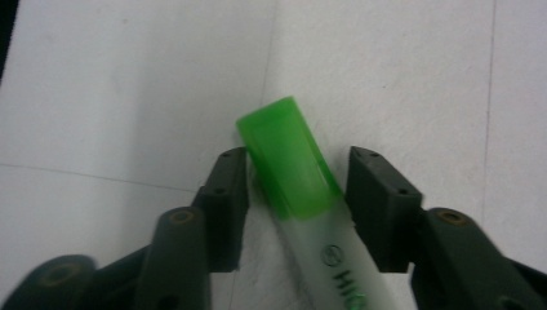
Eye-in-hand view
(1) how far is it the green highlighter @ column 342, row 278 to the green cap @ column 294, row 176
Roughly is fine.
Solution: 4 cm.
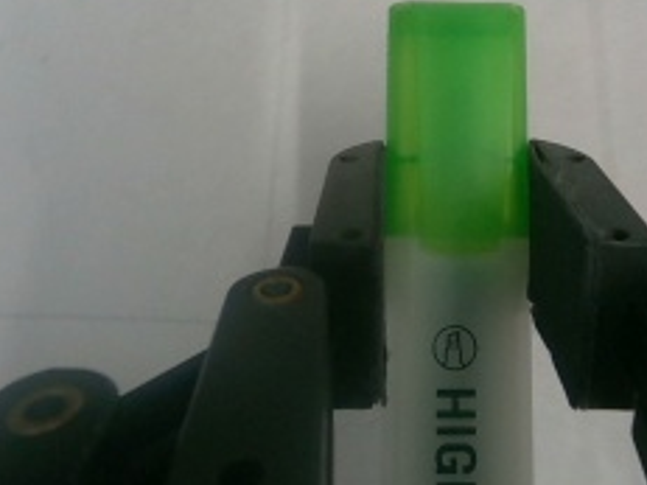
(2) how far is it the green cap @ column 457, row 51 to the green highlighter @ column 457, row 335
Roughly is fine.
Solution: 4 cm.
